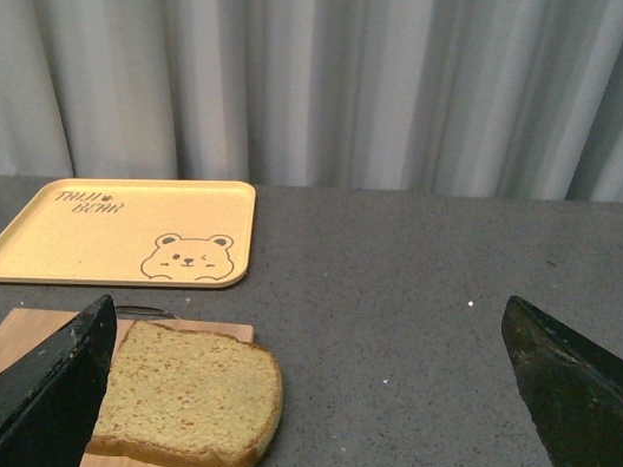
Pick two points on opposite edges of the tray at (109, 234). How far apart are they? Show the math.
Real span ≈ 32.0 cm
Edge pixels: (2, 231), (252, 235)
Span in the image = √((252 − 2)² + (235 − 231)²) = 250 px
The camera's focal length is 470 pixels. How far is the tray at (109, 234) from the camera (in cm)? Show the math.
Distance = focal length × real span ÷ span in the image = 470 × 32.0 ÷ 250 = 60.2 cm
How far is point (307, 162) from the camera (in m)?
0.704
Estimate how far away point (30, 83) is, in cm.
65.5
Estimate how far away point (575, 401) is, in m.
0.079
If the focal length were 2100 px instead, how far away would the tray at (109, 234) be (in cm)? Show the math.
Distance = focal length × real span ÷ span in the image = 2100 × 32.0 ÷ 250 = 268.8 cm
